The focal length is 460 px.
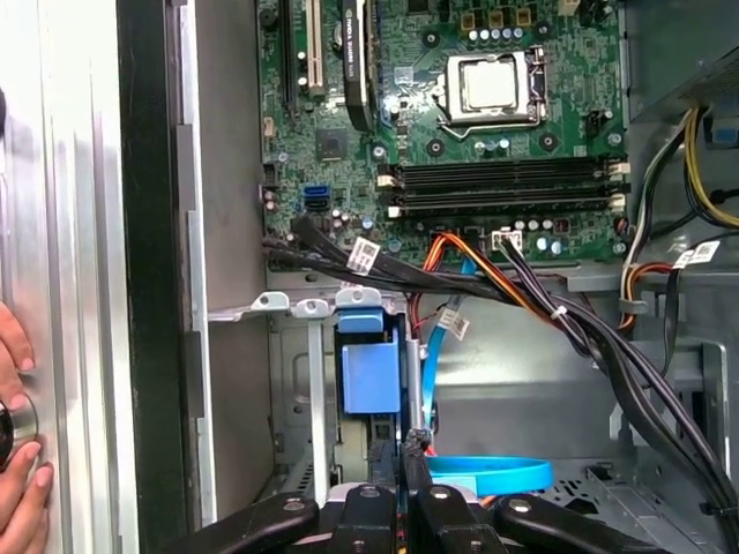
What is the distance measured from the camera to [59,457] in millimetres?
351

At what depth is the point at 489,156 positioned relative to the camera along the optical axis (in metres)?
0.31

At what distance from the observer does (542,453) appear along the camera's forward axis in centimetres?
32.3

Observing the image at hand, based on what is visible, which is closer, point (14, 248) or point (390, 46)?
point (390, 46)

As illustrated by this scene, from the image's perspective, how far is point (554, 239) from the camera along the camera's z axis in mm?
302

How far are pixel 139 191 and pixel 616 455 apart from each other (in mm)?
337

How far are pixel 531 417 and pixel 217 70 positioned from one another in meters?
0.30

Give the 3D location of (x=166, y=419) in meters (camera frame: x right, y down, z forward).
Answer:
(-0.072, 0.049, 0.161)

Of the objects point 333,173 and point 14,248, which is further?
point 14,248

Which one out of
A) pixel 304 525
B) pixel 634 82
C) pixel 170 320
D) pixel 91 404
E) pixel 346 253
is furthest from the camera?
pixel 91 404

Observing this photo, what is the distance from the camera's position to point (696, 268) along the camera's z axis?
9.18 inches

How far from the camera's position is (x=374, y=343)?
0.579ft

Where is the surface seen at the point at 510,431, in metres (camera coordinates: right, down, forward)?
(0.101, 0.106, 0.324)

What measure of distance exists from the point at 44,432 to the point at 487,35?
0.44 metres

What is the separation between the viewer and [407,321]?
0.618 ft

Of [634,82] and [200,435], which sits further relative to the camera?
[634,82]

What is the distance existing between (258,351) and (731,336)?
26.1 cm

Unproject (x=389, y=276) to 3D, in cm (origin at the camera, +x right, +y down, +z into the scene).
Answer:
(1.1, -0.3, 24.9)

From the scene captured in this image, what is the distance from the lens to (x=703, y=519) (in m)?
0.24

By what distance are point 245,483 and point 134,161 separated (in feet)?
0.60

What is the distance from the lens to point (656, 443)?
200 millimetres

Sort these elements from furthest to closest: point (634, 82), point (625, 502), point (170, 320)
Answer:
point (634, 82)
point (625, 502)
point (170, 320)

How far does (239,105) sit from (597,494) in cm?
32.9
